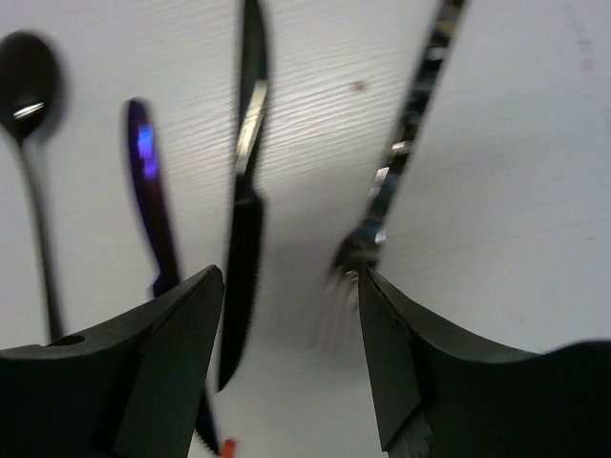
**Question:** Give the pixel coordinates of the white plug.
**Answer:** I can't find the white plug in this picture.

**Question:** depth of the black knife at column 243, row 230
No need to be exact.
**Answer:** Estimated at 202 millimetres.

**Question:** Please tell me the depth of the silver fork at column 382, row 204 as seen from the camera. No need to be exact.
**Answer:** That's 198 millimetres.

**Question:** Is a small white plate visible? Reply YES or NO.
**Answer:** NO

